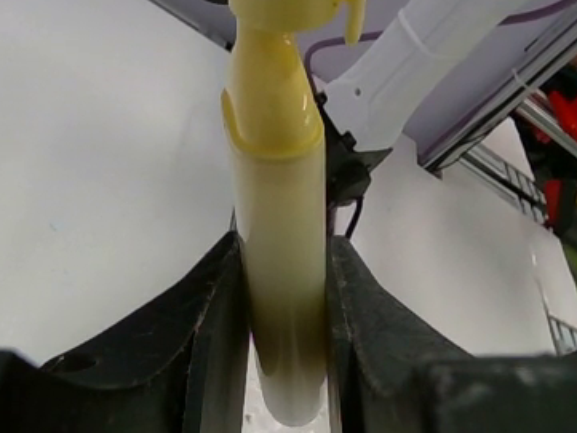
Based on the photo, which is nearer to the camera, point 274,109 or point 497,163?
point 274,109

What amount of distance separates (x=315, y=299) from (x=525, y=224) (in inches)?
38.79

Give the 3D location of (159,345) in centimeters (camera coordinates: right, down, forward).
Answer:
(-1.7, 1.7, 8.3)

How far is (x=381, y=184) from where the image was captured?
2.664 ft

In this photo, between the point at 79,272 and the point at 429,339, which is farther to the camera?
the point at 79,272

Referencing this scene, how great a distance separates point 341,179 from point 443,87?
403mm

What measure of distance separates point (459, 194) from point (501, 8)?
540 mm

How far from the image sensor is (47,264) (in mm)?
454

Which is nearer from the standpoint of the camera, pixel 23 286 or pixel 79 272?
pixel 23 286

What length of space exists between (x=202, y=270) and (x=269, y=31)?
4.8 centimetres

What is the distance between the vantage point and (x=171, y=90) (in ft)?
2.17

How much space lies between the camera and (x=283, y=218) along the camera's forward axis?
106 mm

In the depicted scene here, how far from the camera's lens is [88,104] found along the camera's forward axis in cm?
57.2

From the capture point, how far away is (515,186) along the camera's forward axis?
1.11m

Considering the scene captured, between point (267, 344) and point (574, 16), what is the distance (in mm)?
778

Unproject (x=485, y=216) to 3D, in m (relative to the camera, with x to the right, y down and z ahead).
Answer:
(0.303, 0.000, 0.953)

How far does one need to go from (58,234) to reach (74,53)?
0.21m

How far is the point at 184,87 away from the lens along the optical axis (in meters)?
0.68

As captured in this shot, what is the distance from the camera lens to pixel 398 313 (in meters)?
0.10

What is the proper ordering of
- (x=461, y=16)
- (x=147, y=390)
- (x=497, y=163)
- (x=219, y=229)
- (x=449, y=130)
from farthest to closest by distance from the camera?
(x=497, y=163), (x=449, y=130), (x=219, y=229), (x=461, y=16), (x=147, y=390)

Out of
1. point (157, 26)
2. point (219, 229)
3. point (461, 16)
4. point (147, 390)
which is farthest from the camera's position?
point (157, 26)

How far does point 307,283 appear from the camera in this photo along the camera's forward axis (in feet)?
0.39

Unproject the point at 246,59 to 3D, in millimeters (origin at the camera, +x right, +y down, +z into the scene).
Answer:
(-6, -23, 91)
